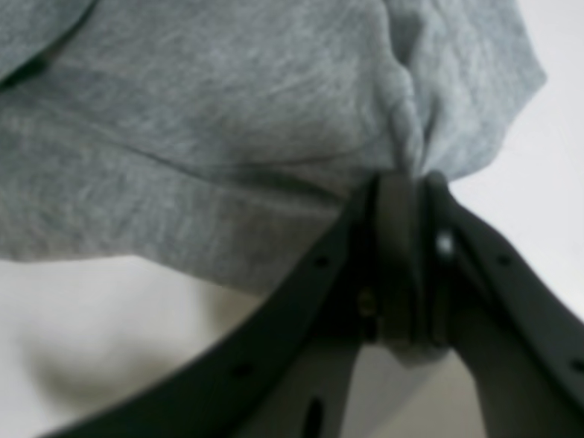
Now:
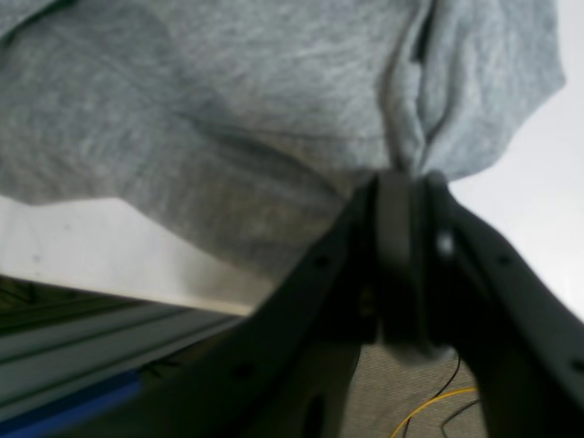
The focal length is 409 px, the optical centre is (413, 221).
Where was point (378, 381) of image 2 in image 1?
out of view
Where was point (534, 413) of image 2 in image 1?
on the gripper
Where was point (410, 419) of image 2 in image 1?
out of view
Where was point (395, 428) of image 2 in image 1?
out of view
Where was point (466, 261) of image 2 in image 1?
on the gripper
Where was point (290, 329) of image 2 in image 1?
on the gripper
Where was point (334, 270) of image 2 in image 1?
on the gripper
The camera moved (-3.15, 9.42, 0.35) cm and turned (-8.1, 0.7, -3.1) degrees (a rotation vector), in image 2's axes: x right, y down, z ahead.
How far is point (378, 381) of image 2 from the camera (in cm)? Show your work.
Same point in image 1: out of view, so can't triangulate
Depth ≈ 88.8 cm
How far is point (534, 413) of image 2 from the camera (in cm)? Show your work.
Same point in image 1: it moves with the camera, so can't triangulate
Depth ≈ 6.3 cm
